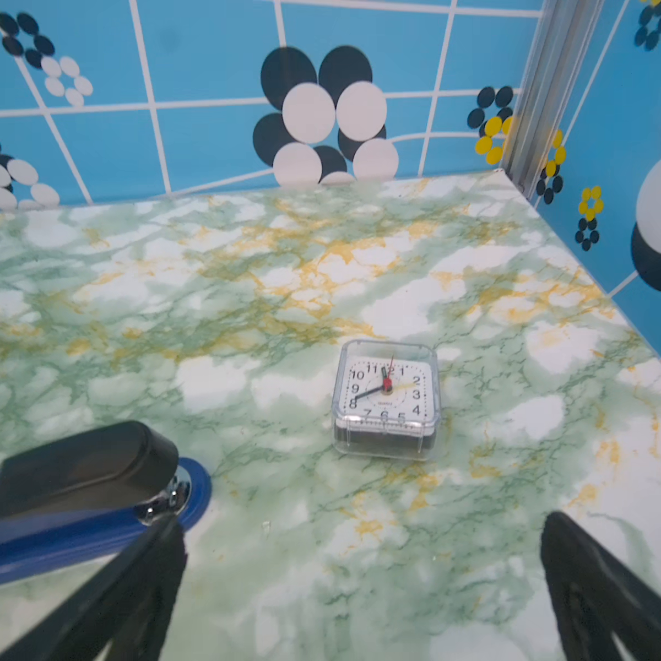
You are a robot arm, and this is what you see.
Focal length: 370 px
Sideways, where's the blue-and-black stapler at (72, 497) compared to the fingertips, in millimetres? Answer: 110 mm to the left
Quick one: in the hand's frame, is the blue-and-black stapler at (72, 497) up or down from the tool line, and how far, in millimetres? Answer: 38 mm down
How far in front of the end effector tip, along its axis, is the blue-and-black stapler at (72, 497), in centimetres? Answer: Around 4.2 cm
